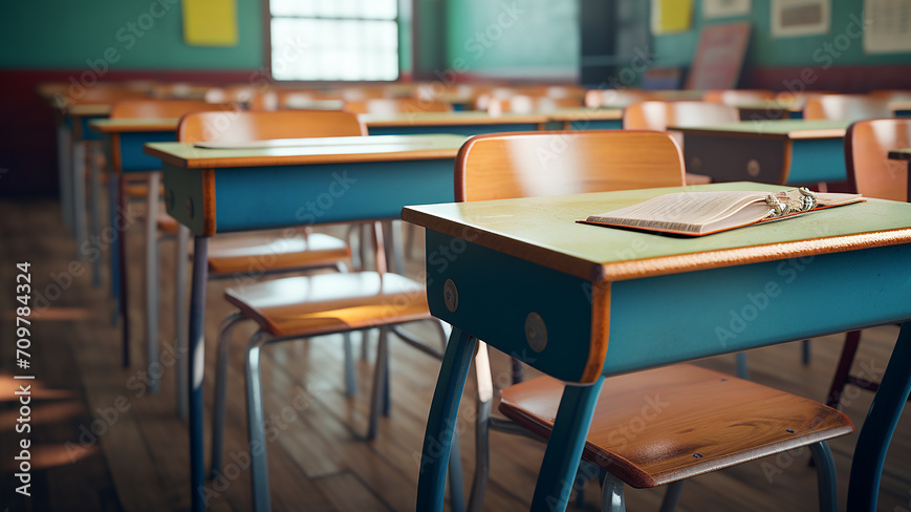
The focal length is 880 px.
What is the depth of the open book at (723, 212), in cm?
97.6
